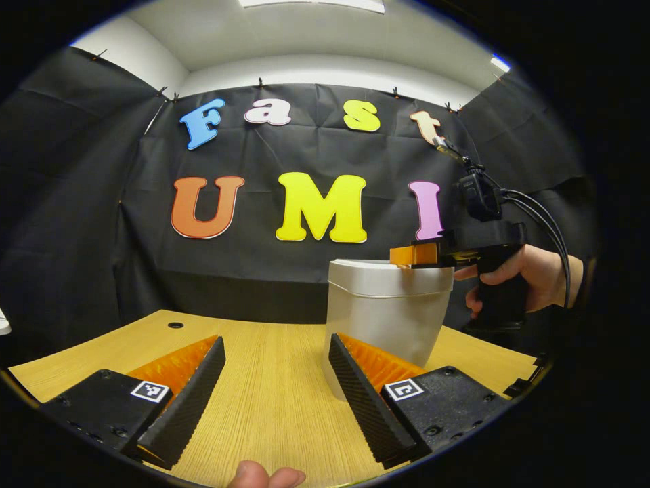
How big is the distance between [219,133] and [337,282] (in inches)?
35.69

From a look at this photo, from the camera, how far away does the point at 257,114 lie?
2.696 feet

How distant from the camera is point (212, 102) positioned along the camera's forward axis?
782 mm

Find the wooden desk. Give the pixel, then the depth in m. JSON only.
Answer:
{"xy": [269, 392], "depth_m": 0.301}

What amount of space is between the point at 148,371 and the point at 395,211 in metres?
0.92

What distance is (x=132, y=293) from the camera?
0.59m

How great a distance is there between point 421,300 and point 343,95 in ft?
3.80

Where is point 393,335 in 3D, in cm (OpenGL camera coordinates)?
(10.9, -15.1, -28.6)

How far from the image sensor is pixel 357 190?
0.84 m

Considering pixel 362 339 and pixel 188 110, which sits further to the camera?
pixel 188 110

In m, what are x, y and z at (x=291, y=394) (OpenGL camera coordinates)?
(-0.044, -0.317, -0.307)

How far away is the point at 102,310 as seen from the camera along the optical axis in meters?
0.45

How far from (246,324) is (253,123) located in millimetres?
956

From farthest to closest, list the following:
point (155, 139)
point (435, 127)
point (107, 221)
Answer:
point (435, 127) → point (155, 139) → point (107, 221)

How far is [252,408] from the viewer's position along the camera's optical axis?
24.5 cm

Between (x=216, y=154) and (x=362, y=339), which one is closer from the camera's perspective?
(x=362, y=339)

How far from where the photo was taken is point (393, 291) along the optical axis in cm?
28.1

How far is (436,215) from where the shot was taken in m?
0.85

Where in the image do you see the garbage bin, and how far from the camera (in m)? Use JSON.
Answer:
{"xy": [385, 314], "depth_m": 0.281}
